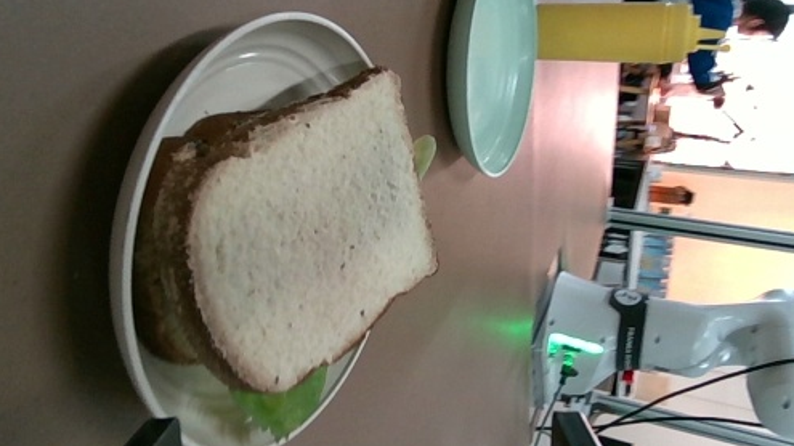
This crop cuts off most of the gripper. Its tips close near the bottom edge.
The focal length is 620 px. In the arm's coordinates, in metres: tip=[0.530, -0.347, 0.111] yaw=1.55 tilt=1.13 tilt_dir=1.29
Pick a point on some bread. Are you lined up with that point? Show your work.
Bread: pixel (283, 227)
Going straight down, the gripper lands at: (111, 343)
Gap right in the image ≈ 0.064 m
Gap up in the image ≈ 0.022 m
Image right, in the arm's axes = (cos(yaw), sin(yaw)) = (cos(1.55), sin(1.55)) = (0.021, 1.000)
Image up, in the arm's axes = (-sin(yaw), cos(yaw)) = (-1.000, 0.021)
Move = gap right · image right + gap up · image up = 0.064 · (0.021, 1.000) + 0.022 · (-1.000, 0.021) = (-0.021, 0.064) m
Target = tip + move = (0.530, -0.347) + (-0.021, 0.064) = (0.509, -0.283) m
Distance to move = √((-0.021)² + 0.064²) = 0.067 m
Lined up (within 0.02 m)? 0.067 ≥ 0.02, so no
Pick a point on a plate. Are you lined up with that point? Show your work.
Plate: pixel (283, 58)
Going straight down, the gripper lands at: (111, 343)
Gap right in the image ≈ 0.119 m
Gap up in the image ≈ 0.080 m
Image right, in the arm's axes = (cos(yaw), sin(yaw)) = (cos(1.55), sin(1.55)) = (0.021, 1.000)
Image up, in the arm's axes = (-sin(yaw), cos(yaw)) = (-1.000, 0.021)
Move = gap right · image right + gap up · image up = 0.119 · (0.021, 1.000) + 0.080 · (-1.000, 0.021) = (-0.078, 0.121) m
Target = tip + move = (0.530, -0.347) + (-0.078, 0.121) = (0.452, -0.226) m
Distance to move = √((-0.078)² + 0.121²) = 0.144 m
Lined up (within 0.02 m)? 0.144 ≥ 0.02, so no
